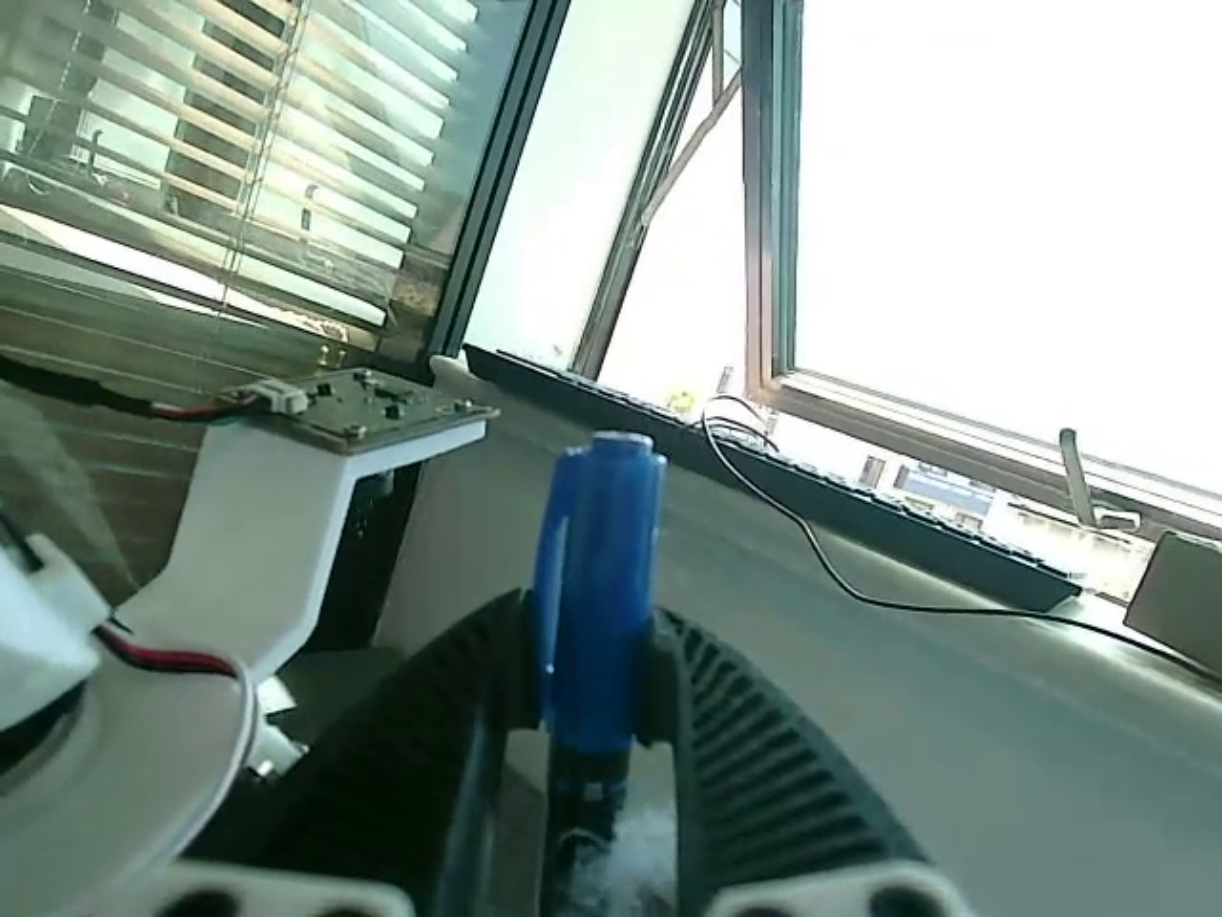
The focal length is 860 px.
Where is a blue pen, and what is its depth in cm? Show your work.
Position in the image: (596, 707)
Edge pixels: (541, 669), (640, 678)
Size in pixels = √((640 - 541)² + (678 - 669)²) = 99 px
Real size ≈ 1.4 cm
Depth = focal length · real size / size in pixels = 860 · 1.4 / 99 = 12.2 cm
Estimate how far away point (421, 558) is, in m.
0.700
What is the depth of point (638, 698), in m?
0.120
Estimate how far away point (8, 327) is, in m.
0.508
